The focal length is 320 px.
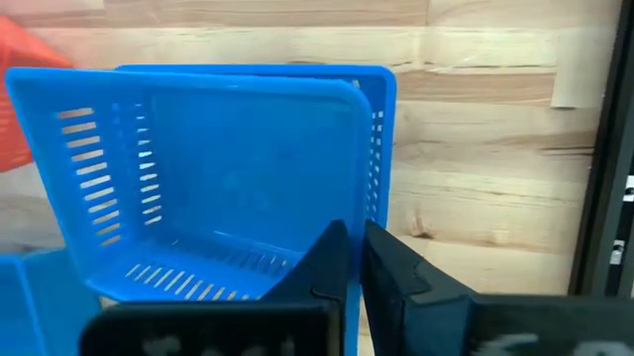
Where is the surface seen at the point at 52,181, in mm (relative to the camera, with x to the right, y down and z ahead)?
(-119, 1, 140)

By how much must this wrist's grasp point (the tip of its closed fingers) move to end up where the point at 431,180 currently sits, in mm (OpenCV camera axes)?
(59, -18, 96)

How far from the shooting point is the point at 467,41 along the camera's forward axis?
0.620 feet

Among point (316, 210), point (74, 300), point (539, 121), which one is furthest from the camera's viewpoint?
point (74, 300)

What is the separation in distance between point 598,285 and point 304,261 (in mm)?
199

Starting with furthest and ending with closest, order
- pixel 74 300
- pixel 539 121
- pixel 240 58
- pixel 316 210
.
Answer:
1. pixel 74 300
2. pixel 240 58
3. pixel 539 121
4. pixel 316 210

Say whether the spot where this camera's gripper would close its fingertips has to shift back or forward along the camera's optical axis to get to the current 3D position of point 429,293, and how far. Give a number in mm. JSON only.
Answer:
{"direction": "back", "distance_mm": 49}

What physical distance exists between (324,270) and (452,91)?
165 mm

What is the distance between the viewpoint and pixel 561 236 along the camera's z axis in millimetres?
197

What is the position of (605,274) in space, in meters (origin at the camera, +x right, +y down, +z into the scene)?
(0.159, 0.054, 0.179)

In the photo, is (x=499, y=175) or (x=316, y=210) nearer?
(x=316, y=210)

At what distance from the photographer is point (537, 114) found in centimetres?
18.8

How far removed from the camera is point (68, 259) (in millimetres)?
243

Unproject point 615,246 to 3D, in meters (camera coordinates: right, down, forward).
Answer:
(0.161, 0.037, 0.175)

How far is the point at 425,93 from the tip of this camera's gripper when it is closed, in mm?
126

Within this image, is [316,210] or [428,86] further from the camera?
[428,86]

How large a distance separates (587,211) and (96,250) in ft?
0.887

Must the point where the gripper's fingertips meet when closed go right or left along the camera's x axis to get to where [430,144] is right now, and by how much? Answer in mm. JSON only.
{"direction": "right", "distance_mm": 57}

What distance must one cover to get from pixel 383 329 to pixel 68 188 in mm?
152

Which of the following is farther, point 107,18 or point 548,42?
point 107,18

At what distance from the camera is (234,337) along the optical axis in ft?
0.116

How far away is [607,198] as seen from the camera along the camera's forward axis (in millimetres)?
174

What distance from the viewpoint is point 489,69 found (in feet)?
0.621

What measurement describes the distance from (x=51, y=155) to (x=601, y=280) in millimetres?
287

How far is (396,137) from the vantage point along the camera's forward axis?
0.205 meters

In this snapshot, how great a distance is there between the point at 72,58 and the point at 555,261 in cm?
36.5

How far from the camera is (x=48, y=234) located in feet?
0.884
